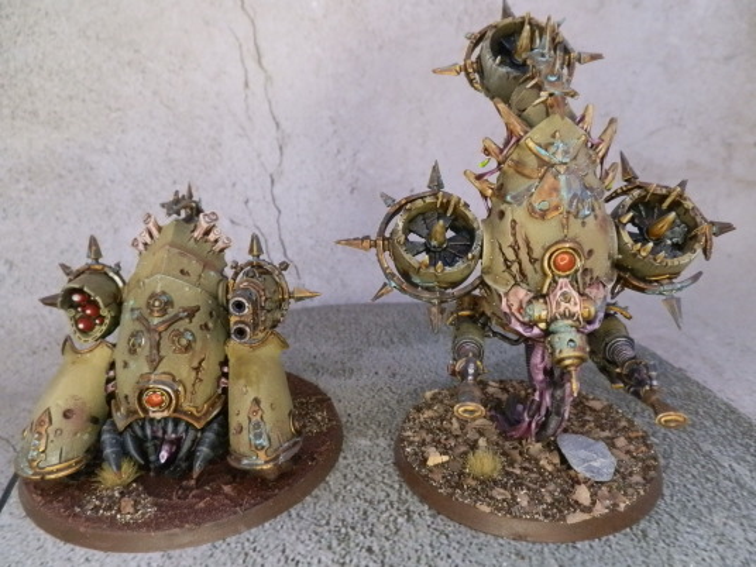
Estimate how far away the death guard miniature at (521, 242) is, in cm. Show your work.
Edge pixels: (504, 0), (504, 537)
Actual size ≈ 11.9 cm
Apparent size = 537 - 0 = 537 px
Focal length ≈ 610 px
Distance = focal length * actual size / apparent size = 610 * 11.9 / 537 = 13.5 cm
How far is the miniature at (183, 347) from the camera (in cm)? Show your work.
Edge pixels: (188, 186), (188, 547)
Actual size ≈ 8.7 cm
Apparent size = 547 - 186 = 361 px
Distance = focal length * actual size / apparent size = 610 * 8.7 / 361 = 14.7 cm
